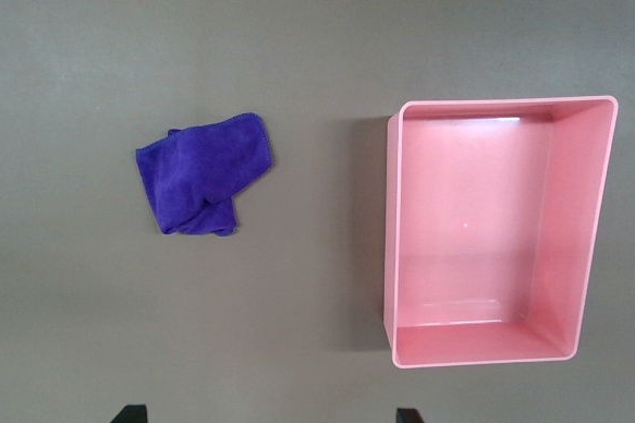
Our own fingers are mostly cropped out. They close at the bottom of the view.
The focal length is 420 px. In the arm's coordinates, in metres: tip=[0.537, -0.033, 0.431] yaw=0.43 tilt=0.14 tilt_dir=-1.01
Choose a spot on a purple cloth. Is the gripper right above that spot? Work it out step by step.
Purple cloth: at (196, 168)
Where the gripper would land: (287, 226)
Offset right in the picture ≈ -0.111 m
Offset up in the picture ≈ 0.080 m
Picture right, in the arm's axes = (cos(yaw), sin(yaw)) = (cos(0.43), sin(0.43)) = (0.909, 0.417)
Picture up, in the arm's axes = (-sin(yaw), cos(yaw)) = (-0.417, 0.909)
Move = offset right * picture right + offset up * picture up = -0.111 * (0.909, 0.417) + 0.080 * (-0.417, 0.909) = (-0.134, 0.026) m
New position = tip + move = (0.537, -0.033) + (-0.134, 0.026) = (0.403, -0.007) m
Distance to move = sqrt((-0.134)^2 + 0.026^2) = 0.136 m
Lined up (within 0.02 m)? 0.136 >= 0.02, so no
